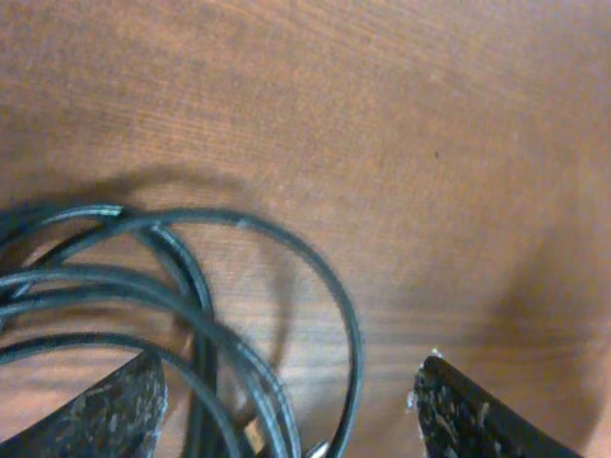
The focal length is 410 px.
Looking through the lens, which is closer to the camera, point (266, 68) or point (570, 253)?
point (266, 68)

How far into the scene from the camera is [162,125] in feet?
0.55

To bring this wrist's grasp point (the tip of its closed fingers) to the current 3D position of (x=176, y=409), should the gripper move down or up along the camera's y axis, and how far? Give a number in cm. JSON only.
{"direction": "down", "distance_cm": 3.9}

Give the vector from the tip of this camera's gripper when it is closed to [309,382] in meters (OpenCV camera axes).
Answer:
(0.004, 0.039, 0.100)

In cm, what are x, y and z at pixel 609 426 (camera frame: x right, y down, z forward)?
(23.9, 15.6, 32.5)

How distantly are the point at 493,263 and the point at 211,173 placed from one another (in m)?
0.19

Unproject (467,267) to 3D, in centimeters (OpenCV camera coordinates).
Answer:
(9.9, 2.4, 25.3)

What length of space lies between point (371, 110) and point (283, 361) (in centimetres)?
13.7

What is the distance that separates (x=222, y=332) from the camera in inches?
6.67

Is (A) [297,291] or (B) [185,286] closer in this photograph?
(B) [185,286]

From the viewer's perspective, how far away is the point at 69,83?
0.15 meters

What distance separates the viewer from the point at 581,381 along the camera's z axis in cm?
30.9

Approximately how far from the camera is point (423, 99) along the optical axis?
24.2 centimetres

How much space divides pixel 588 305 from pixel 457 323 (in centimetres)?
14.7

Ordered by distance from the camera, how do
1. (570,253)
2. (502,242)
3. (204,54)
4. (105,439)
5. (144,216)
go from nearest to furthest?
(105,439) → (144,216) → (204,54) → (502,242) → (570,253)

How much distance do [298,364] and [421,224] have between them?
105 millimetres

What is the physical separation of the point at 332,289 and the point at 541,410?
19.3cm

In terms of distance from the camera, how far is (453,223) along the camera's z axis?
0.25 m

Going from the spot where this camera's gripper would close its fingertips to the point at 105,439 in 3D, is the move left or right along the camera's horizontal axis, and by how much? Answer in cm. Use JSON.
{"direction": "left", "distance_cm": 3.0}

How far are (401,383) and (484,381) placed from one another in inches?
2.69

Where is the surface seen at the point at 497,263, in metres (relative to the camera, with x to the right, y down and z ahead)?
(0.123, 0.023, 0.267)

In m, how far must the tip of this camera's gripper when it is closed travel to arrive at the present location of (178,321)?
0.09

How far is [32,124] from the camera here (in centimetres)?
14.5

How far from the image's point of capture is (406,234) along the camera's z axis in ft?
0.76

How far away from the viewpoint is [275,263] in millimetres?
190

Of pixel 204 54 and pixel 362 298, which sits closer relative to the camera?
pixel 204 54

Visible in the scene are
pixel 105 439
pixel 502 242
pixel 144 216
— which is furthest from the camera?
pixel 502 242
